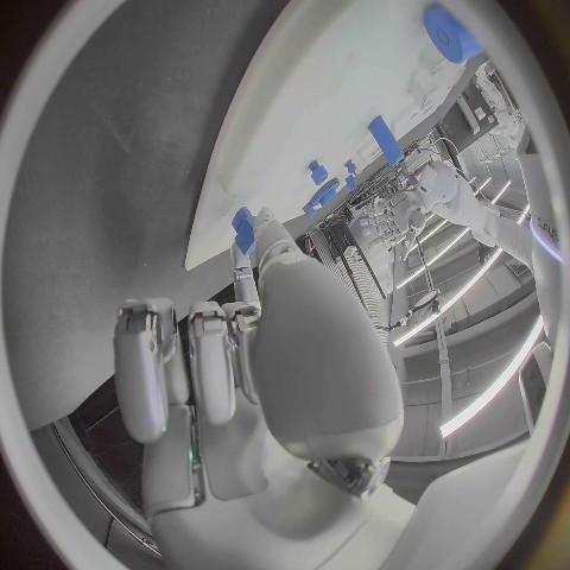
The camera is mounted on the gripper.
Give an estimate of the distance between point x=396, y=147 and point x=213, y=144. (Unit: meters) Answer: 0.145 metres
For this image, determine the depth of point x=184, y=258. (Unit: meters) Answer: 0.152 metres
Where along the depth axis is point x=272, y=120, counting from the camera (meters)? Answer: 0.054 metres
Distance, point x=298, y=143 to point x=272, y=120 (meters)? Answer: 0.032 metres
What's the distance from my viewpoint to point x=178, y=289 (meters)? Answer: 0.208 metres
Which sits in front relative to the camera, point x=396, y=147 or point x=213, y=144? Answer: Point x=213, y=144
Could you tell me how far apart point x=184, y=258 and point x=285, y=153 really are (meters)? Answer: 0.131 metres
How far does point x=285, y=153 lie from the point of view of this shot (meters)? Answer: 0.084 metres
